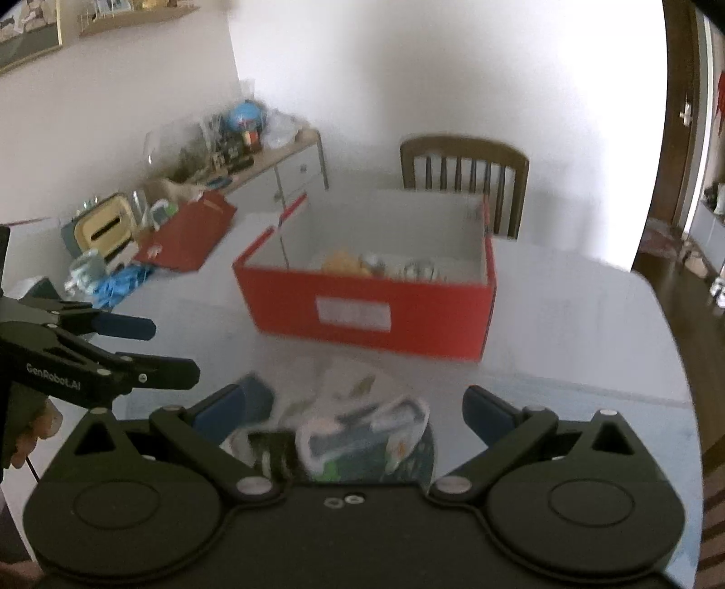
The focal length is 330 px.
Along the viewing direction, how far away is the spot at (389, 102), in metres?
1.034

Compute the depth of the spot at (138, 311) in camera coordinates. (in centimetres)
51.5

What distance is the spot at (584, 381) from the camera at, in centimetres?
30.9

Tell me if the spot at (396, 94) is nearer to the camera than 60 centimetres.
no

